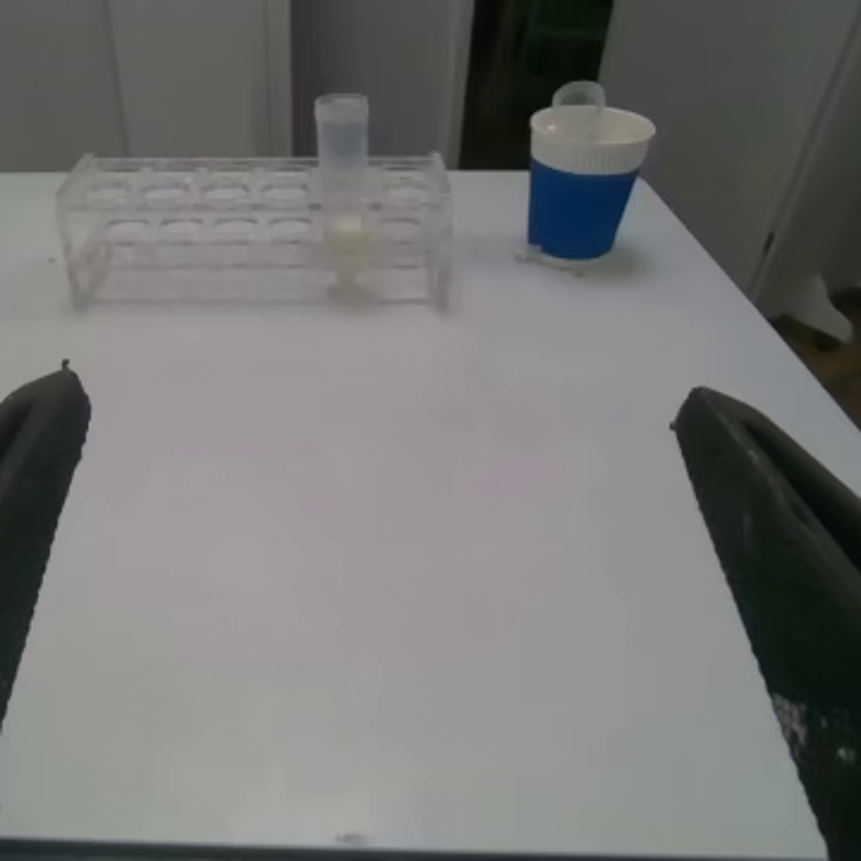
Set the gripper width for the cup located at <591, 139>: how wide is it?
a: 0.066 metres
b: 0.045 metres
a
